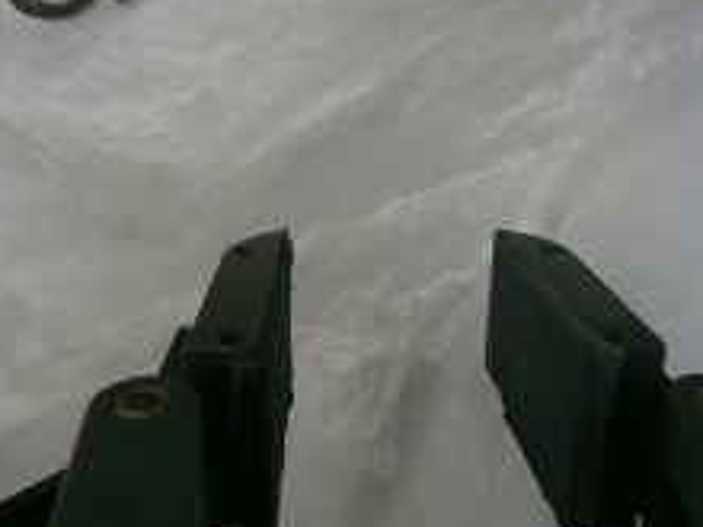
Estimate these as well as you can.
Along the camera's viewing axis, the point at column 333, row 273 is 16 cm out.
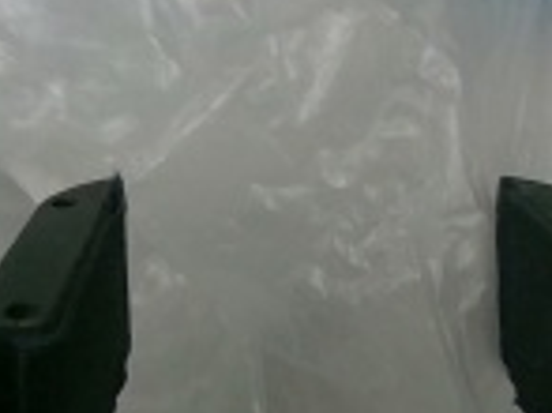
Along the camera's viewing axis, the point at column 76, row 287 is 8 cm out.
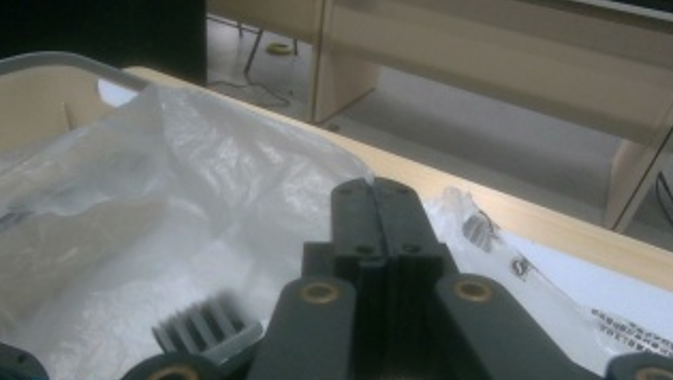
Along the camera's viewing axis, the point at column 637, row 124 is 142 cm out.
